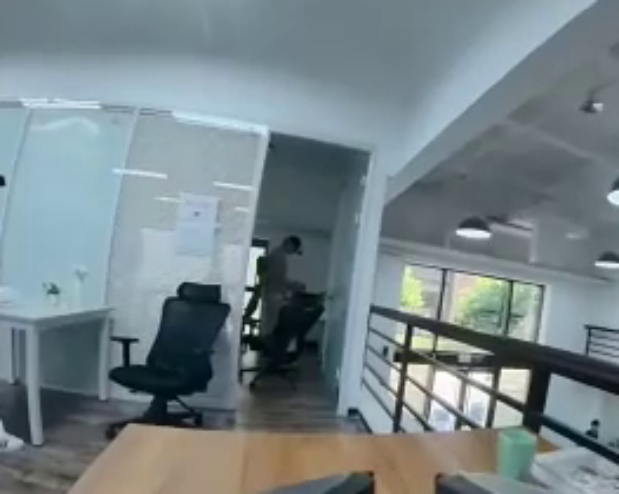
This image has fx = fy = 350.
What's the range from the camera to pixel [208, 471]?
around 1.9 ft
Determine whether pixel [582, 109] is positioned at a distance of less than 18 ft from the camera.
yes
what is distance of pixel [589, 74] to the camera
around 8.6 ft
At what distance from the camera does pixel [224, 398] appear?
around 9.3 ft
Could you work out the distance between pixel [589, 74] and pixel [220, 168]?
around 11.4 ft
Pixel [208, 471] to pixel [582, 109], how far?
around 11.1 ft
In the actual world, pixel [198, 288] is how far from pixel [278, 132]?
around 4.6 ft
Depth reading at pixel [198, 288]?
around 9.0 ft
